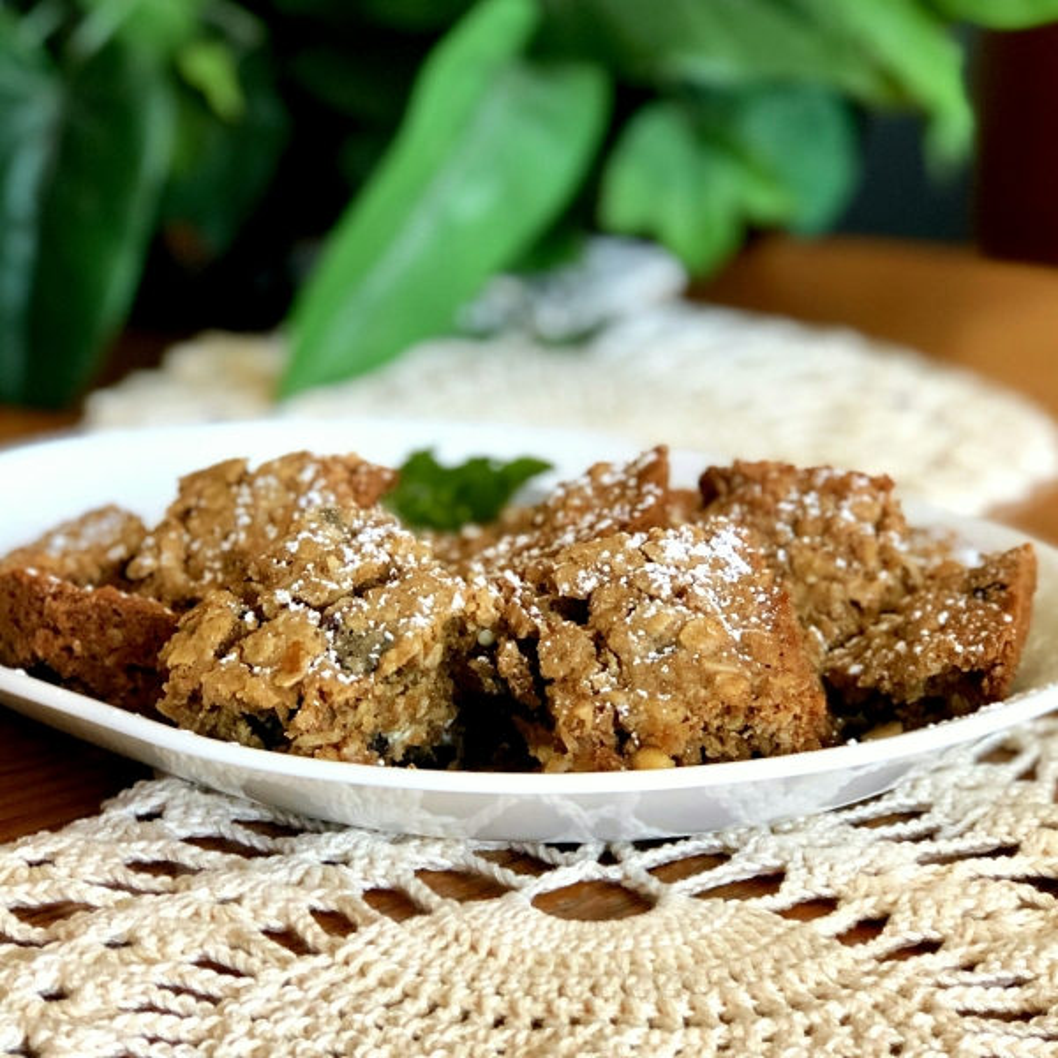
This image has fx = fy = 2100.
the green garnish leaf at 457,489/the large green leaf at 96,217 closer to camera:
the green garnish leaf
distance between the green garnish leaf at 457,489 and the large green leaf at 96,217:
20.4 cm
